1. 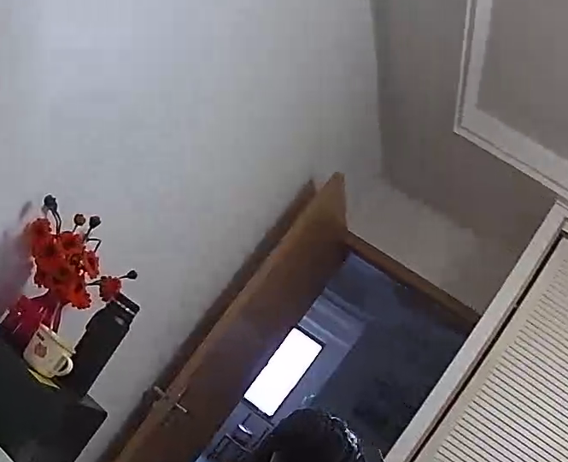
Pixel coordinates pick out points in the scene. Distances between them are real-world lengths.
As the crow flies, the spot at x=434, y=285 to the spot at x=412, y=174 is 1.7 feet.
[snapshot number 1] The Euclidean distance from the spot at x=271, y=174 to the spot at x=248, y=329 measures 2.4 feet.
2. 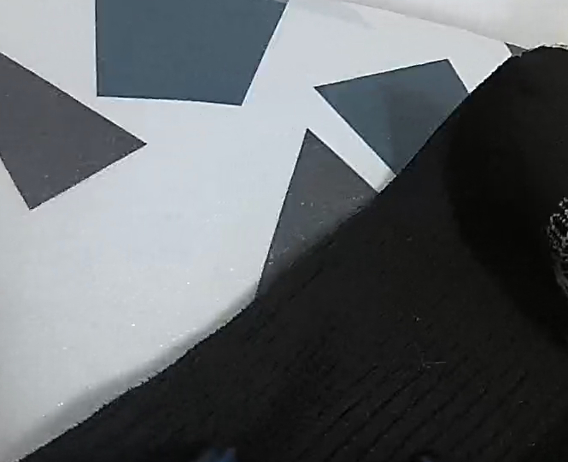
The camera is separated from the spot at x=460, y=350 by 0.6 feet.
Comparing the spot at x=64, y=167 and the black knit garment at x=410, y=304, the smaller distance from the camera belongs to the black knit garment at x=410, y=304.
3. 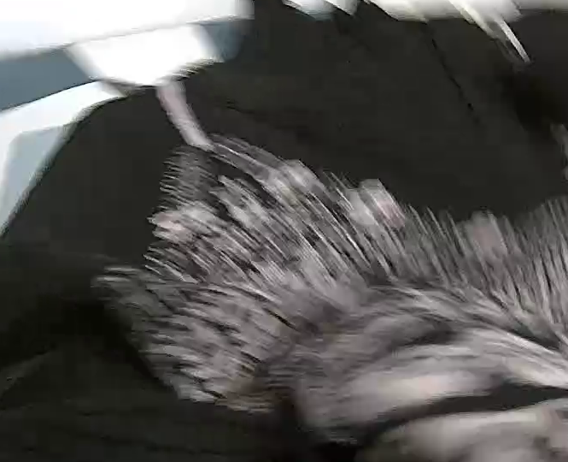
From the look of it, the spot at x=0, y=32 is 1.5 feet from the camera.
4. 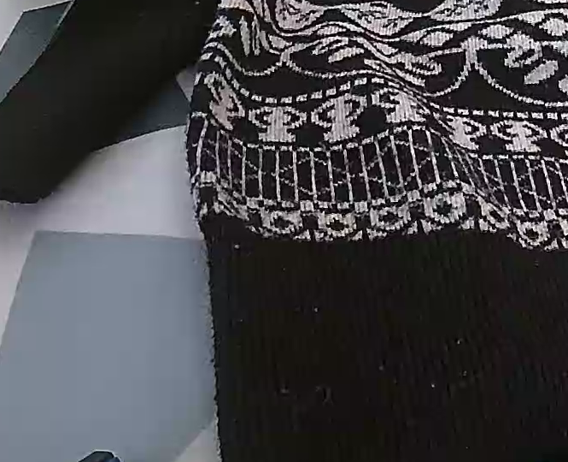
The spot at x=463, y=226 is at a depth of 0.6 feet.
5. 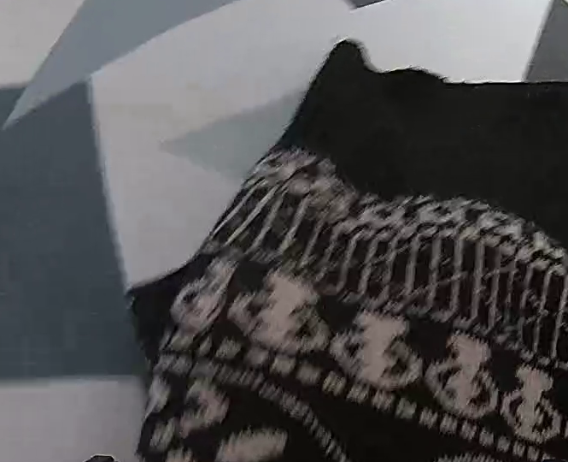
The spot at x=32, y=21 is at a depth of 0.9 feet.
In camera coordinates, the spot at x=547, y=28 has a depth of 1.0 feet.
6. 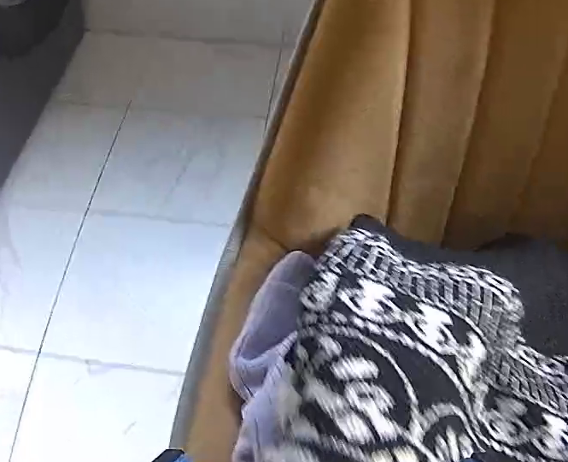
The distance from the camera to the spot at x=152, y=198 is 3.7 feet.
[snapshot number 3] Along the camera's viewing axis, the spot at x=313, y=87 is 1.3 feet out.
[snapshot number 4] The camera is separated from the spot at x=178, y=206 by 0.7 feet.
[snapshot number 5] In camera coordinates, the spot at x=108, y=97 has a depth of 0.8 feet.
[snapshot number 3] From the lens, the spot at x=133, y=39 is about 1.6 feet away.
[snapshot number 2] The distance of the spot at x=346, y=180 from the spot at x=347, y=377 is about 0.4 feet.
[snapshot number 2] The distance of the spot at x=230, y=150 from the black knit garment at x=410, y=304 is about 0.3 feet.
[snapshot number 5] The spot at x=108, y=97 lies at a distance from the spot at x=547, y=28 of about 0.7 feet.
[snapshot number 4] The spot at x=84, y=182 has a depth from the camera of 0.7 feet.
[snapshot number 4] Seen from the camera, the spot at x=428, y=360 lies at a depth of 0.5 feet.
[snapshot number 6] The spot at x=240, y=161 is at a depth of 3.9 feet.
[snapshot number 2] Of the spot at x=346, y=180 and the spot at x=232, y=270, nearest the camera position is the spot at x=232, y=270.
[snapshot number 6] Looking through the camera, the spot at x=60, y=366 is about 3.0 feet away.
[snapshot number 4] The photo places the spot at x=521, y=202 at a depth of 0.6 feet.
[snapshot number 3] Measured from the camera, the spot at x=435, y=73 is 1.3 feet away.
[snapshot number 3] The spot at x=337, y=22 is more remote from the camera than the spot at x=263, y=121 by 0.3 feet.
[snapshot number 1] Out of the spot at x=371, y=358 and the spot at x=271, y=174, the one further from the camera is the spot at x=371, y=358.
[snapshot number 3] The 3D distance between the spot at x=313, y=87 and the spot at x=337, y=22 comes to 0.3 feet.
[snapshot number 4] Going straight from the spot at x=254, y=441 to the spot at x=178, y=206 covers 0.3 feet.
